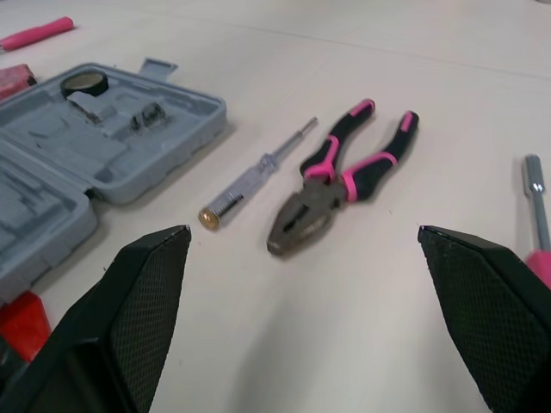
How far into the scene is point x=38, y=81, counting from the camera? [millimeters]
364 millimeters
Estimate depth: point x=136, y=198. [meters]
0.215 meters
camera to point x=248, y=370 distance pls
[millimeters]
136 millimeters
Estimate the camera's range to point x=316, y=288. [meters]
0.160 meters
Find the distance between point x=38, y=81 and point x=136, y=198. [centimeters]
26.1 centimeters
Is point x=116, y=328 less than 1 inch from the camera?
Nope
